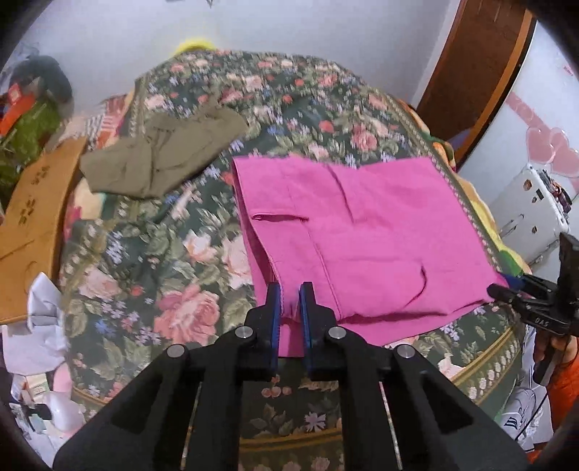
The surface at (425, 310) has a depth from the camera of fourteen centimetres.
The segment joining the surface at (260, 265) and the surface at (318, 238) has a length of five centimetres.
The distance between the lens and the surface at (260, 265) is seventeen centimetres.
From the lens, the surface at (266, 174) is about twenty centimetres away.
Of the surface at (318, 238) and the surface at (322, 105), the camera is farther from the surface at (322, 105).
Taking depth into account, the surface at (284, 212) and the surface at (425, 310) are fourteen centimetres apart.
From the viewpoint of this photo, the surface at (284, 212) is eighteen centimetres away.
